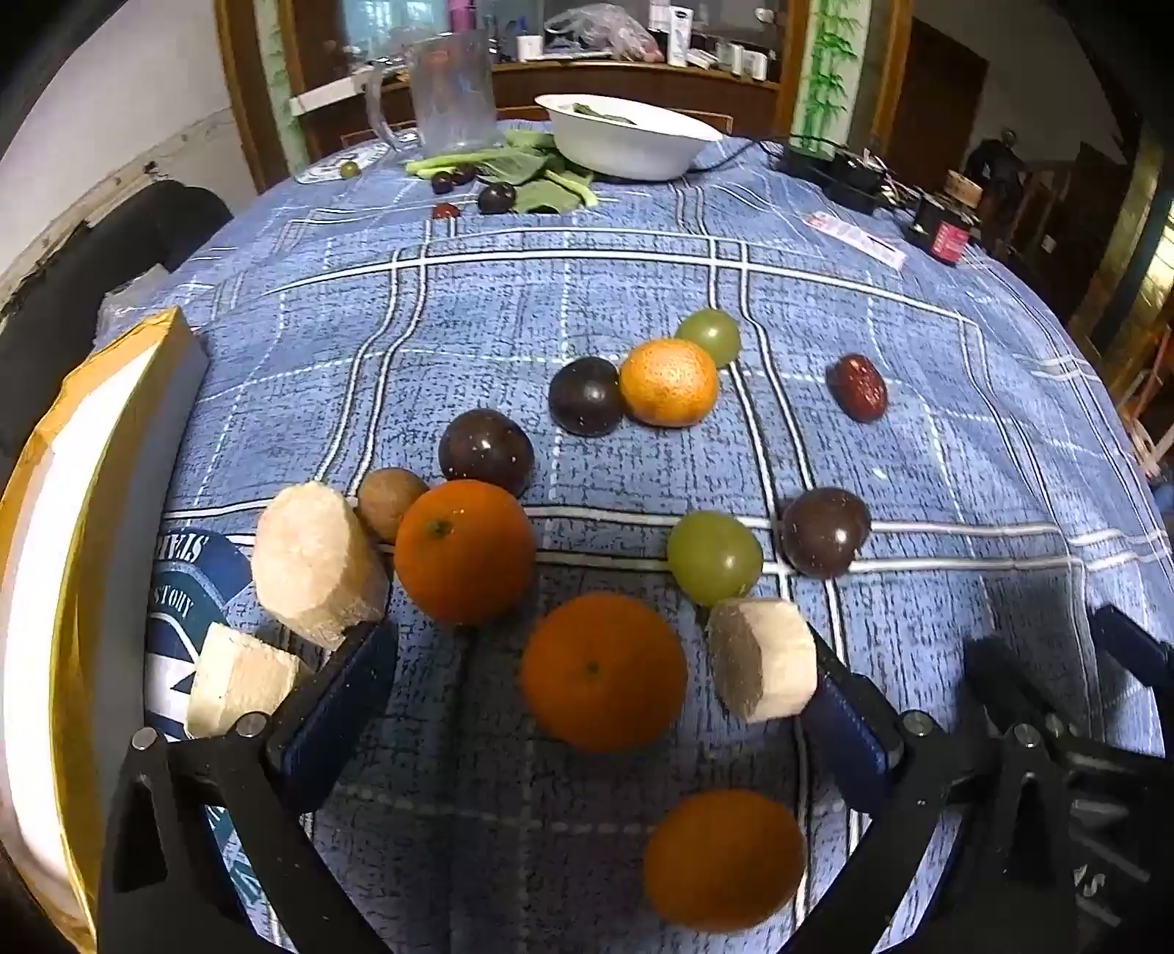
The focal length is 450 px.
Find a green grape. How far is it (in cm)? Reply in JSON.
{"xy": [714, 557], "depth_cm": 10.6}
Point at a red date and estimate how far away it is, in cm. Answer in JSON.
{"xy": [857, 386], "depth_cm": 15.0}
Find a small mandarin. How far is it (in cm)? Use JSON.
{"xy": [668, 382], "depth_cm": 13.2}
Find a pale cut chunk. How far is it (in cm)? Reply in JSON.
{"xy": [764, 657], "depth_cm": 8.4}
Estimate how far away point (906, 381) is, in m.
0.17
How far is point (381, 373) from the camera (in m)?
0.17
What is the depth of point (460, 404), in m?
0.15
